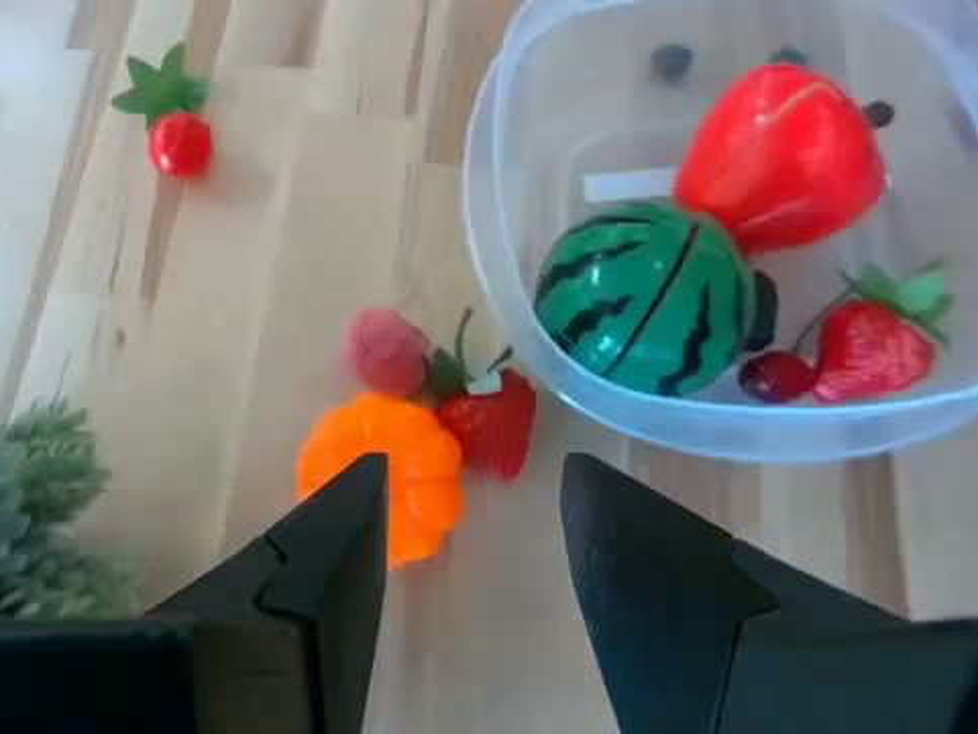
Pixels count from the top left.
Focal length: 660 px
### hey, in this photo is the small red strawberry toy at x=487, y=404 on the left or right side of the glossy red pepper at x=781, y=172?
left

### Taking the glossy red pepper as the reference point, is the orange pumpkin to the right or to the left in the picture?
left

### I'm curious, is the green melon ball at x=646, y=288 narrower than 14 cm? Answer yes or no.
Yes

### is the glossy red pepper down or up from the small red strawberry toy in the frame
up

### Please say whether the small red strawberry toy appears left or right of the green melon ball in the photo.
left

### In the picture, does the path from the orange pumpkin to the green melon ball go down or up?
up

